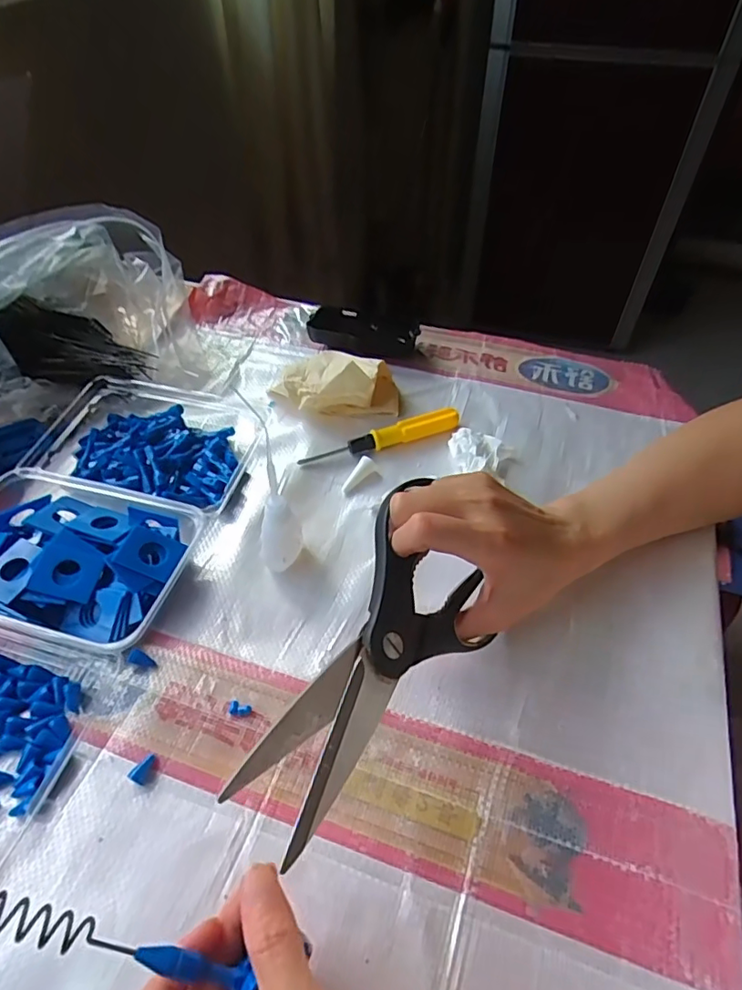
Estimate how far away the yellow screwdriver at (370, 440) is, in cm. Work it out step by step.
Opposite edges: (297, 463), (459, 416)
Actual span parallel to the image plane: about 14.4 cm
Apparent span = sqrt((459 - 297)^2 + (463 - 416)^2) = 169 px
Focal length: about 550 px
Depth = focal length * actual span / apparent span = 550 * 14.4 / 169 = 46.9 cm
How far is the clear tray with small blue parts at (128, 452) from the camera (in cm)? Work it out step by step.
Opposite edges: (47, 426), (246, 466)
Actual span parallel to the image plane: about 17.0 cm
Apparent span = sqrt((246 - 47)^2 + (466 - 426)^2) = 203 px
Depth = focal length * actual span / apparent span = 550 * 17.0 / 203 = 46.1 cm
